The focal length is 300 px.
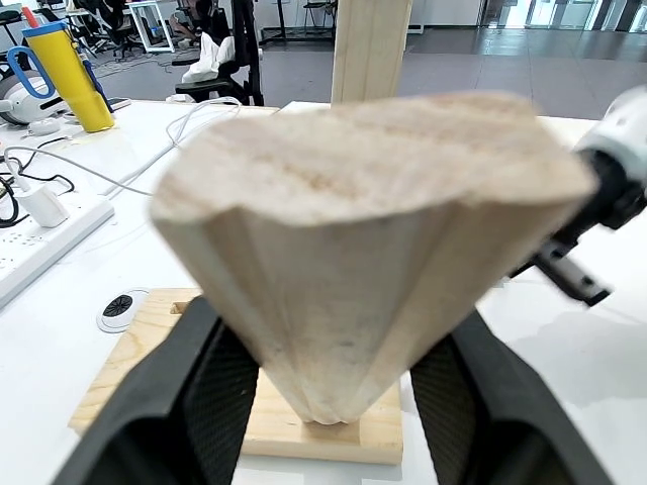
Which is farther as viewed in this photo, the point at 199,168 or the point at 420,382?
the point at 420,382

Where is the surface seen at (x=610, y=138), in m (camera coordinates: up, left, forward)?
(0.073, -0.161, 0.175)

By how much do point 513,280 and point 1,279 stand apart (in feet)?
1.829

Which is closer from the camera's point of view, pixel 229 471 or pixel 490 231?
pixel 490 231

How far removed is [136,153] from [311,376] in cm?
70.4

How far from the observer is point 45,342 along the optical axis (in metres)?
0.305

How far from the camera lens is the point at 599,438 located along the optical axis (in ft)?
0.697

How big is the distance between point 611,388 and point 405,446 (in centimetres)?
16.9

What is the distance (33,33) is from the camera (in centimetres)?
57.6

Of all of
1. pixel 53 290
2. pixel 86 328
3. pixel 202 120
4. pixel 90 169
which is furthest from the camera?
pixel 202 120

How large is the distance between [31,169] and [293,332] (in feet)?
2.684

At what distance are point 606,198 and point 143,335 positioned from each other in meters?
0.318

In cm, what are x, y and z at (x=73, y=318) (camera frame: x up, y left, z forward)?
(-5.6, 27.1, 32.4)

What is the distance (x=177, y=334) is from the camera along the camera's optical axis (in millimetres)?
63

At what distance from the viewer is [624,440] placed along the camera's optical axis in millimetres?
209

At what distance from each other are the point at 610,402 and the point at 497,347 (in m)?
0.259

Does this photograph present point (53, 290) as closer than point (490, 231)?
No

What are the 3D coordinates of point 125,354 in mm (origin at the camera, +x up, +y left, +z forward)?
(-64, 146, 221)

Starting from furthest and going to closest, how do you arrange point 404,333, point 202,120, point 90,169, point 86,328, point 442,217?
point 202,120 > point 90,169 > point 86,328 > point 404,333 > point 442,217

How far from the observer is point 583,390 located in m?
0.236

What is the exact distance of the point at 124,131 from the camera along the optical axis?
0.702 meters

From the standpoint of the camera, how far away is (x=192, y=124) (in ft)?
2.287

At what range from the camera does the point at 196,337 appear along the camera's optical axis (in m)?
0.062
